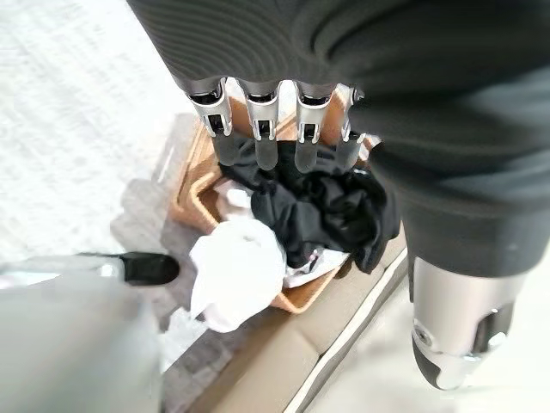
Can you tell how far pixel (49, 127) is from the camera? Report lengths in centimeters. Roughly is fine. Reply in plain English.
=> The depth of pixel (49, 127) is 53 centimeters.
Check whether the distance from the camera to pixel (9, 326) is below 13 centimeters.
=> No
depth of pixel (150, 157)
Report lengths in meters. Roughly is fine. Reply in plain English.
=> The range from the camera to pixel (150, 157) is 0.59 meters.
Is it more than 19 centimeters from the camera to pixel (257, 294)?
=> Yes
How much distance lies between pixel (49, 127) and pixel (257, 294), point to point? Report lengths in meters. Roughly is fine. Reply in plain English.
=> distance from pixel (49, 127) to pixel (257, 294) is roughly 0.54 meters
